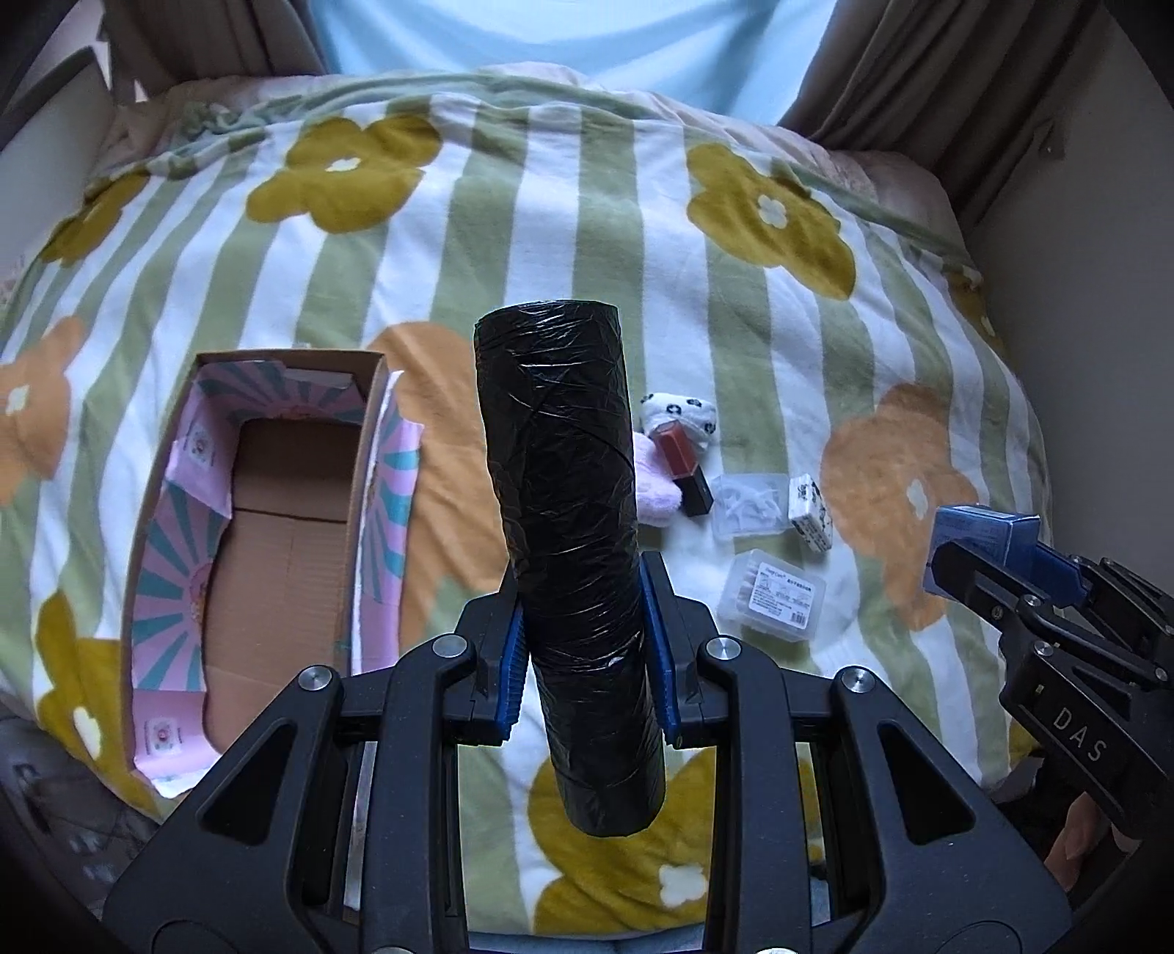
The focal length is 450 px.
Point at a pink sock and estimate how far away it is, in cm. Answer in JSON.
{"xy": [657, 489], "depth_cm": 36.3}
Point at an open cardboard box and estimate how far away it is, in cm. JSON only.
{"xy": [287, 514], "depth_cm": 31.8}
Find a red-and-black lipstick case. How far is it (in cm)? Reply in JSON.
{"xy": [683, 463], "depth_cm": 37.4}
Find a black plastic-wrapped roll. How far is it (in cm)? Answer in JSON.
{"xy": [566, 514], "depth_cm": 8.8}
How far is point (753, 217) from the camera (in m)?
0.514
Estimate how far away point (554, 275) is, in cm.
44.7
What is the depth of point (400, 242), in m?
0.424
